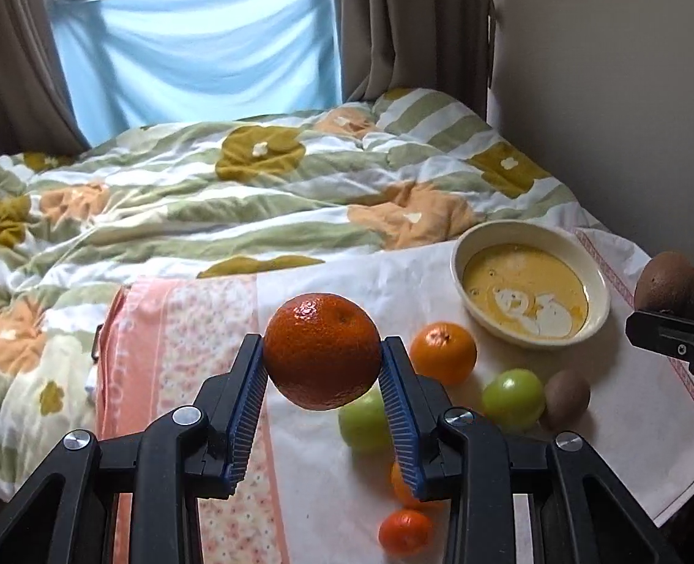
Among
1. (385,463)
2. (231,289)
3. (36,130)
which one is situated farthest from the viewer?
(36,130)

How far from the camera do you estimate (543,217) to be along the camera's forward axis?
2.492ft

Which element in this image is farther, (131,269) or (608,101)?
(608,101)

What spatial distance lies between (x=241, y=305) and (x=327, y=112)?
103.0 cm

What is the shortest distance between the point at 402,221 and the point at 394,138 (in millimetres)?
368

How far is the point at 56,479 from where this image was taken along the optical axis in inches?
1.97

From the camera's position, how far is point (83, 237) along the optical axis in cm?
76.6

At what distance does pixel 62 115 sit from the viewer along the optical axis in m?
1.05

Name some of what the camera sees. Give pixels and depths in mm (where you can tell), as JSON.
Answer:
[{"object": "table", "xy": [650, 426]}, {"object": "little mandarin", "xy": [404, 533], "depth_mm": 215}]

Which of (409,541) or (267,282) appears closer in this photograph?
(409,541)

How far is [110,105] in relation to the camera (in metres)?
1.21

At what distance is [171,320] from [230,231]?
442 mm

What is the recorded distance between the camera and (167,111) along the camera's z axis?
4.276ft

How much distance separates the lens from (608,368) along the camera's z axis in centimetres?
32.7

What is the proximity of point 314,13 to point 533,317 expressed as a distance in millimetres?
1398

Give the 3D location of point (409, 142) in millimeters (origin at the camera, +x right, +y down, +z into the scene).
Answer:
(173, -373, 959)

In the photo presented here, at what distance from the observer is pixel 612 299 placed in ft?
1.29

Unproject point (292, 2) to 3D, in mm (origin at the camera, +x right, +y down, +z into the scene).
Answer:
(-195, -1073, 1153)
